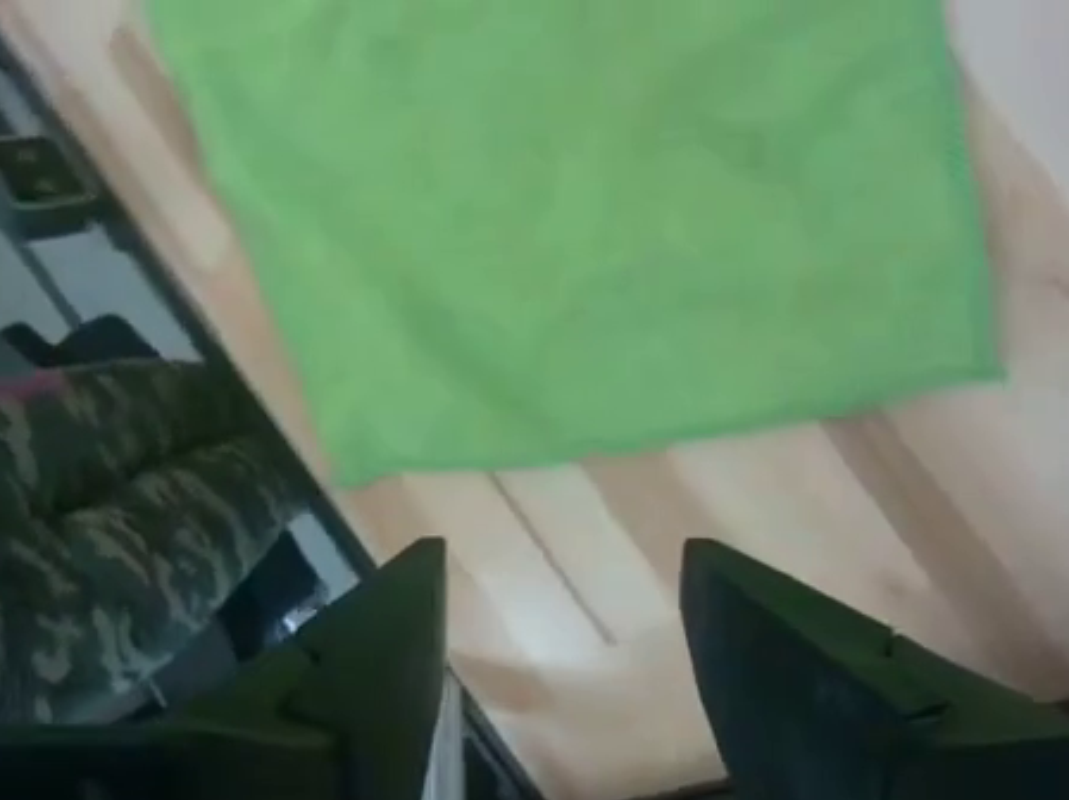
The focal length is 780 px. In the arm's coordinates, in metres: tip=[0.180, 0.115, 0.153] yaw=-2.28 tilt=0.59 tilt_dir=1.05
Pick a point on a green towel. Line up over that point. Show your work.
Green towel: pixel (586, 203)
Going straight down, the gripper lands at: (832, 289)
Error right in the picture ≈ -0.085 m
Error up in the picture ≈ 0.017 m
Picture right, in the arm's axes = (cos(yaw), sin(yaw)) = (cos(-2.28), sin(-2.28)) = (-0.651, -0.759)
Picture up, in the arm's axes = (-sin(yaw), cos(yaw)) = (0.759, -0.651)
Move = error right · picture right + error up · picture up = -0.085 · (-0.651, -0.759) + 0.017 · (0.759, -0.651) = (0.068, 0.053) m
Target = tip + move = (0.180, 0.115) + (0.068, 0.053) = (0.248, 0.168) m
Distance to move = √(0.068² + 0.053²) = 0.086 m
Lined up before the move (within 0.02 m)? 0.086 ≥ 0.02, so no
